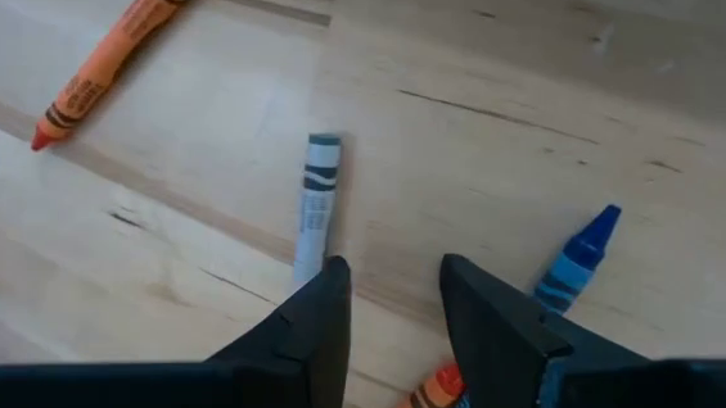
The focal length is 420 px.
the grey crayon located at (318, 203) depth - 11.3 centimetres
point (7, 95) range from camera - 14.7 centimetres
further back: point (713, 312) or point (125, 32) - Point (125, 32)
